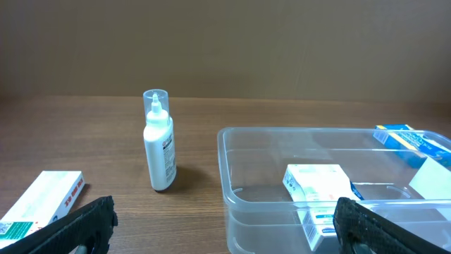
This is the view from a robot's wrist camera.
Based on the image, should the gripper go right or left to steer clear of the small white bottle @ (158, 130)? Format: JSON Answer: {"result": "right"}
Tell me if the box @ (44, 204) is up or down from the container @ (257, 150) in this photo. Format: JSON Answer: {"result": "down"}
Which horizontal direction in the frame leads the box @ (44, 204) to the container @ (257, 150)? Format: JSON Answer: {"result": "right"}
To reach the box @ (44, 204) in this image, which way should the small white bottle @ (158, 130) go vertically? Format: JSON Answer: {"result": "down"}
